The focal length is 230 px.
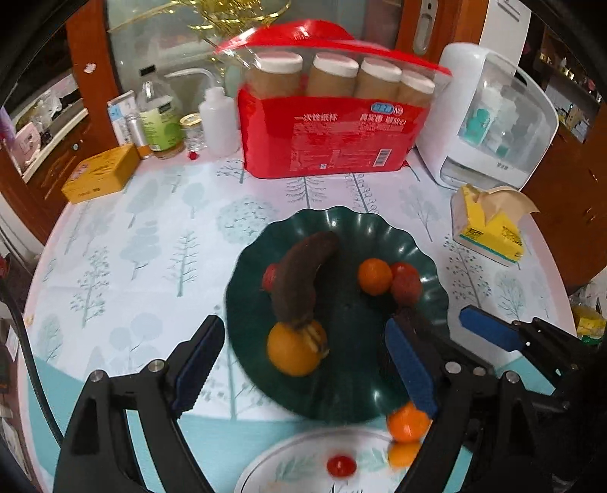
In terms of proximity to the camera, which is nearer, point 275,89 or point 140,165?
point 275,89

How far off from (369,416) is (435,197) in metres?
0.361

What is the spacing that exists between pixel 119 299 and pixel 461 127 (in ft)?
1.821

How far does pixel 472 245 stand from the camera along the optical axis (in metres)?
0.295

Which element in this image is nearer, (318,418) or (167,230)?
(318,418)

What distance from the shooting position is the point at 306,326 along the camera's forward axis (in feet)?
0.568

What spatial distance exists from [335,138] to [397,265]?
18.8 cm

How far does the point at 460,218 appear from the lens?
0.302 metres

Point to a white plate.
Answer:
(265,470)

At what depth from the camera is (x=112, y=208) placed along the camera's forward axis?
0.308 meters

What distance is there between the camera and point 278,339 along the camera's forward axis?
180mm

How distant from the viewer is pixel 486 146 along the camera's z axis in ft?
0.936

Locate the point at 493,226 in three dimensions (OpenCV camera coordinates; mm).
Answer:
(287, -46, 261)

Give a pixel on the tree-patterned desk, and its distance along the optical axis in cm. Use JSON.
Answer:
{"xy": [132, 247], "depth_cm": 27.0}

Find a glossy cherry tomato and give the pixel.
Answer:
(340, 465)

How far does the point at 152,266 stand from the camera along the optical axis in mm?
258

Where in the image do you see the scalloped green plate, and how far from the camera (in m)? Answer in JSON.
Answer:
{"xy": [351, 328], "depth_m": 0.230}

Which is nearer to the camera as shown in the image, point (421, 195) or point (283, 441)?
point (283, 441)

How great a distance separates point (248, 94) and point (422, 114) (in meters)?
0.247

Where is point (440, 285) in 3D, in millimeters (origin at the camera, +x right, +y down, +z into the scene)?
(162, 34, 239)

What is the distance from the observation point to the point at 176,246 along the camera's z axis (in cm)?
27.5
